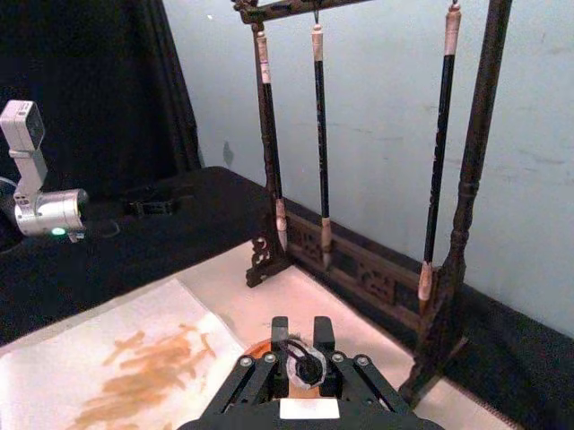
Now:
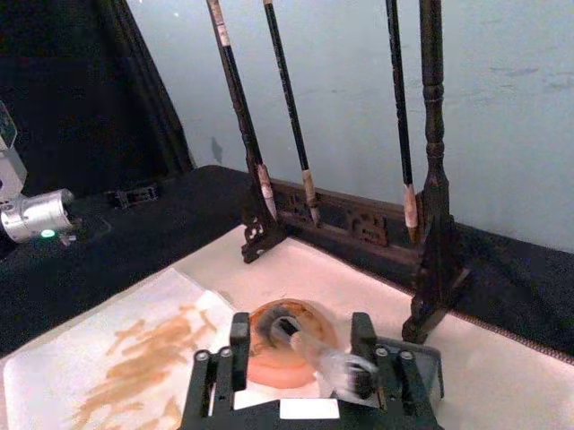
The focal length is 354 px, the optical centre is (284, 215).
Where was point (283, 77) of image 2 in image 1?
[321, 130]
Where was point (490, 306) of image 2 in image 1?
[483, 379]
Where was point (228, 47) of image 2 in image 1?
[268, 84]
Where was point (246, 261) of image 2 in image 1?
[249, 284]
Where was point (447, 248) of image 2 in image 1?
[452, 322]
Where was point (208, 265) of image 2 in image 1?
[211, 282]
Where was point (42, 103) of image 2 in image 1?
[61, 82]
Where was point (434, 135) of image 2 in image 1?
[461, 225]
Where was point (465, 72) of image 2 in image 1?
[492, 146]
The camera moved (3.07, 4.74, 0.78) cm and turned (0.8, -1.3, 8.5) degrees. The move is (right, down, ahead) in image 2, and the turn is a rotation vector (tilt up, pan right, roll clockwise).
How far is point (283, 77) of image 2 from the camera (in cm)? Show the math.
Same point in image 1: (321, 130)
Lens distortion: small
With the camera's turn undone = (321, 130) rotated by (-0.8, 1.3, -8.5) degrees = (316, 130)
Shift in y = 130 − 77 = 53 px
Pixels from centre = 130 − 215 = -85 px
Depth = (focal length × move down − pixels from centre × move ahead) / shift = (354 × 4.74 − (-85) × 0.78) / 53 = (1677.96 − (-66.3)) / 53 = 1744.26 / 53 = 32.9 cm
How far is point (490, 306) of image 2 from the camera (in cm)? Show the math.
Same point in image 1: (483, 379)
Lens distortion: small
With the camera's turn undone = (483, 379) rotated by (-0.8, 1.3, -8.5) degrees = (518, 355)
Shift in y = 355 − 306 = 49 px
Pixels from centre = 355 − 215 = 140 px
Depth = (focal length × move down − pixels from centre × move ahead) / shift = (354 × 4.74 − 140 × 0.78) / 49 = (1677.96 − 109.2) / 49 = 1568.76 / 49 = 32.0 cm
